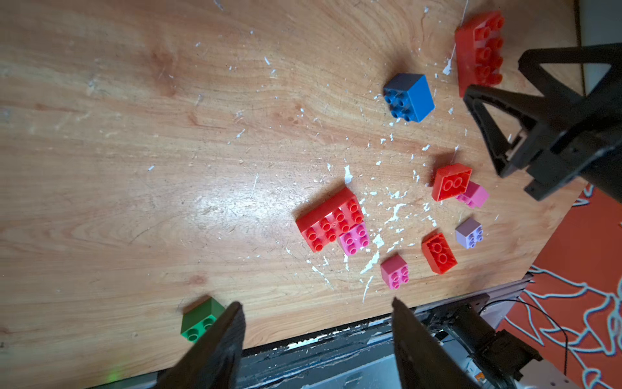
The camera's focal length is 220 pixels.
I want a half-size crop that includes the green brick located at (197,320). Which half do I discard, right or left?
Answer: right
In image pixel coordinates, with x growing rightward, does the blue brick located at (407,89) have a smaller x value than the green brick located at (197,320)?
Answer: no
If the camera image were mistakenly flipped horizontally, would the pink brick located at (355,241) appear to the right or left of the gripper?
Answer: left
